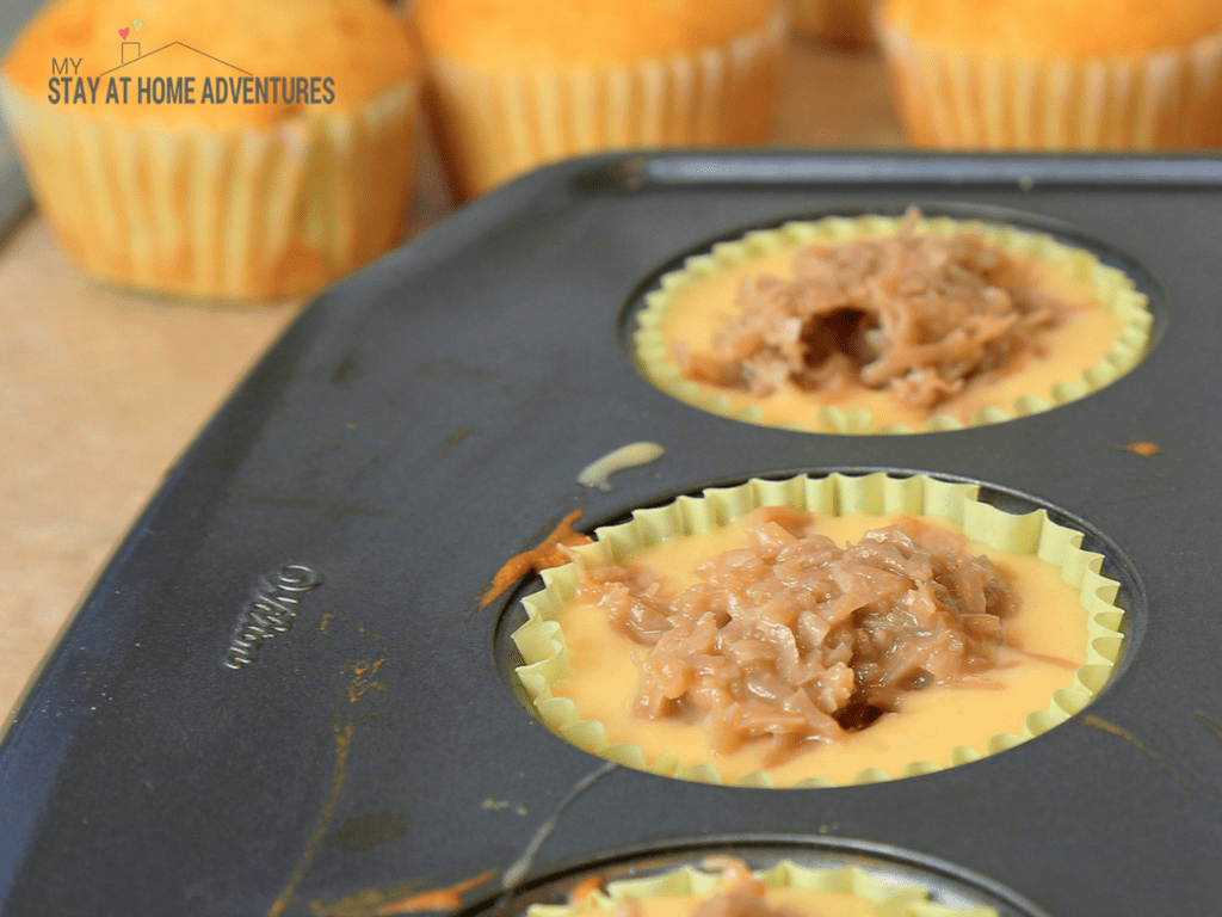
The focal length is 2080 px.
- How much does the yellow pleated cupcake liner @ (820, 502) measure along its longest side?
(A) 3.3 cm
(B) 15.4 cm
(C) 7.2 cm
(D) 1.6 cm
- (C) 7.2 cm
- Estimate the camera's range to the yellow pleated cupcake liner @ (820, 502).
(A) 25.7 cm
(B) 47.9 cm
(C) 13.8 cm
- (A) 25.7 cm
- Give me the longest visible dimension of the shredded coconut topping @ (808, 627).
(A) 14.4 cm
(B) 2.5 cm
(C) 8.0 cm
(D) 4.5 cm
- (D) 4.5 cm
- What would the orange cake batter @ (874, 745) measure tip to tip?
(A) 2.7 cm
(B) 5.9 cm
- (B) 5.9 cm
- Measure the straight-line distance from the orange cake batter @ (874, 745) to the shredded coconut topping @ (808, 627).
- 1.5 cm
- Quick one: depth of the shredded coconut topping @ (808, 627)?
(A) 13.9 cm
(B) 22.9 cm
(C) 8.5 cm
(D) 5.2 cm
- (B) 22.9 cm
